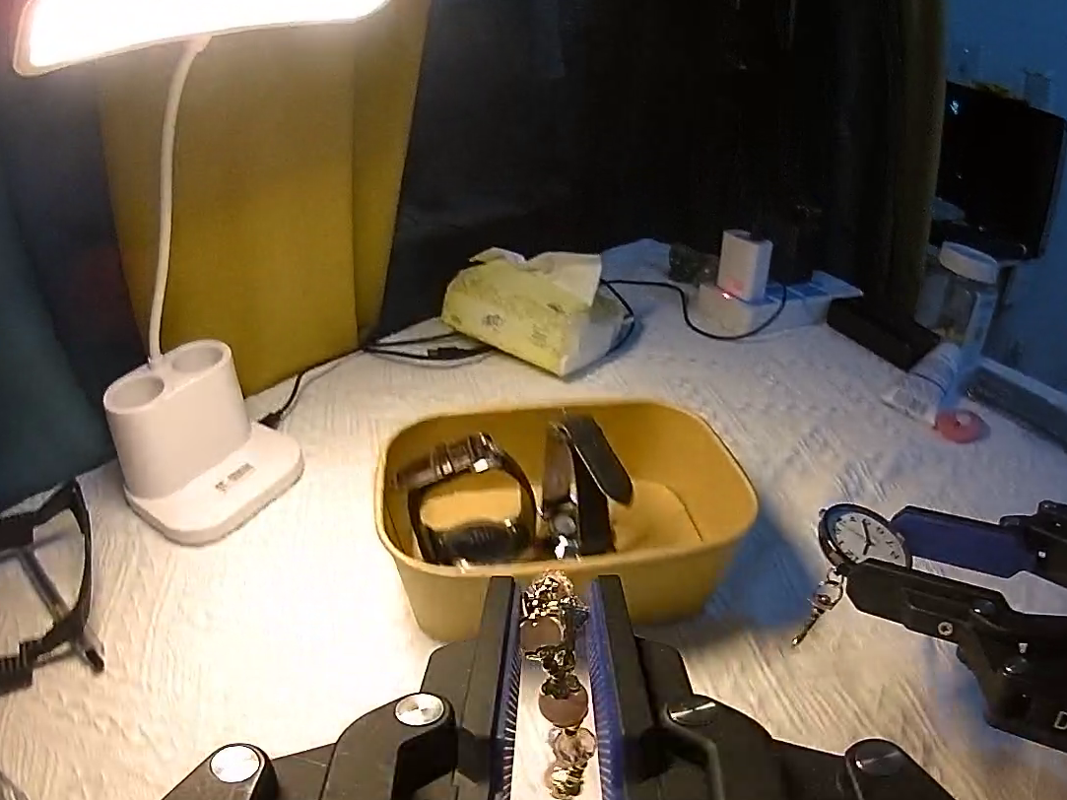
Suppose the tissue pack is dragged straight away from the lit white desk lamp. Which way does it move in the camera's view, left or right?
right
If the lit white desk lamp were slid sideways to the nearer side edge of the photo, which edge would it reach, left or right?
left
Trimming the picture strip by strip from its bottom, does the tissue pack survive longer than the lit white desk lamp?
yes
